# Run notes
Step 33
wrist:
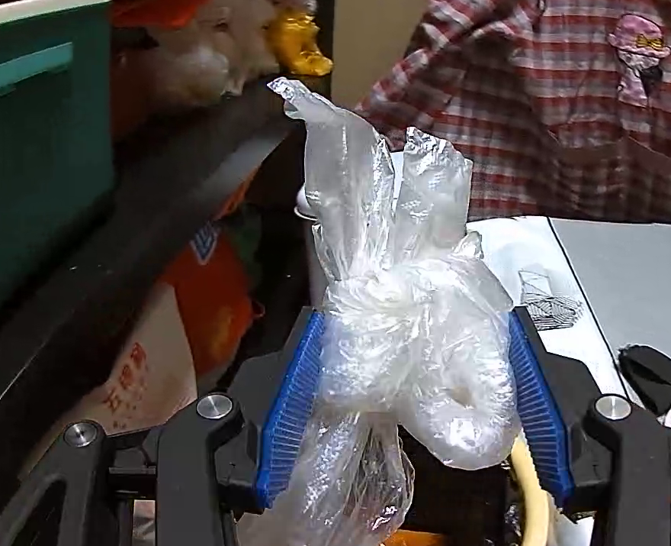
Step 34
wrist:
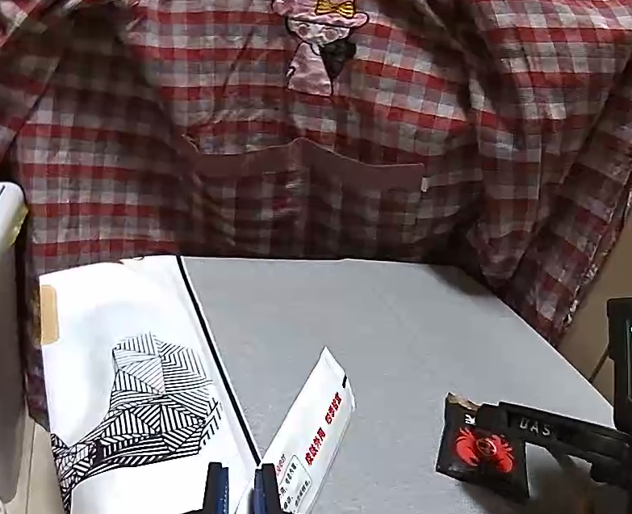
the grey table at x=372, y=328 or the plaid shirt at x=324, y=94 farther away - the plaid shirt
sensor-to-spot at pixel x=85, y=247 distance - 57.5 cm
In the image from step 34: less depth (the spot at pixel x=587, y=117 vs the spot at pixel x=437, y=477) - the spot at pixel x=437, y=477
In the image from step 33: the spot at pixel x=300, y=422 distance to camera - 9.7 cm
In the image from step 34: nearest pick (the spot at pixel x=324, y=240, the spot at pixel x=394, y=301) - the spot at pixel x=394, y=301
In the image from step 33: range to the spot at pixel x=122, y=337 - 40.3 cm
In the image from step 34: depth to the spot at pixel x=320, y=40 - 55.1 cm
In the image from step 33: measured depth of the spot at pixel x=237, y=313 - 64.7 cm
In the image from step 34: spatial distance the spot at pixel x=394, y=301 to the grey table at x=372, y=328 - 7.4 cm
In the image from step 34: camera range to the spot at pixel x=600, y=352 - 49.9 cm
